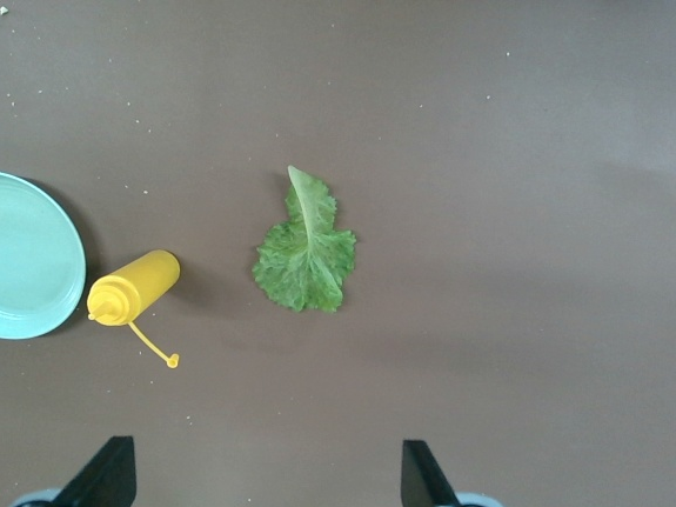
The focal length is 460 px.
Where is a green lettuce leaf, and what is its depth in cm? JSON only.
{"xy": [306, 258], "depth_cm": 52.0}
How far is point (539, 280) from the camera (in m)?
0.55
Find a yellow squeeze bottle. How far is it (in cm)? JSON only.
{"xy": [120, 294], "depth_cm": 40.1}
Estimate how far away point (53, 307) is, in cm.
54.8
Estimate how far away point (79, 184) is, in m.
0.52
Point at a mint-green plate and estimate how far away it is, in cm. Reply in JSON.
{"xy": [2, 247], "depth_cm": 53.7}
